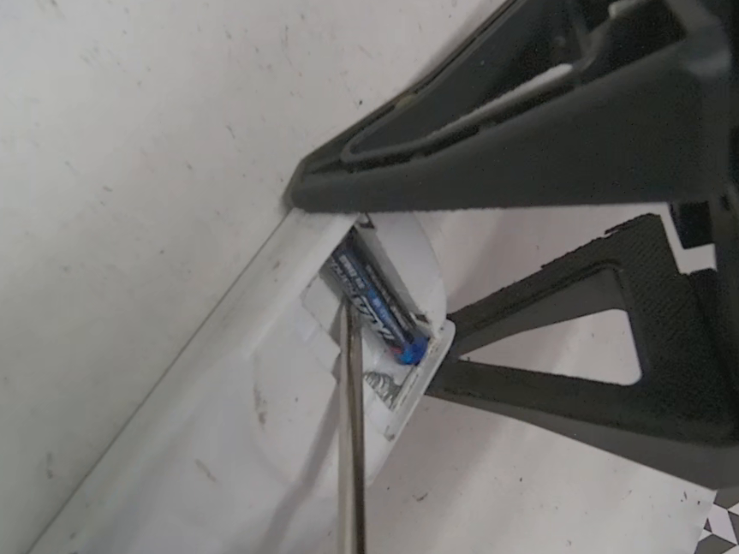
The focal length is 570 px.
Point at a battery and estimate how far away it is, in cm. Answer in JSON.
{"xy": [360, 278], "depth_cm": 12.0}
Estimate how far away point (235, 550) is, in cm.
11.1
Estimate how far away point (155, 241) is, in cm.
10.8
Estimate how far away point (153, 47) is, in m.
0.10
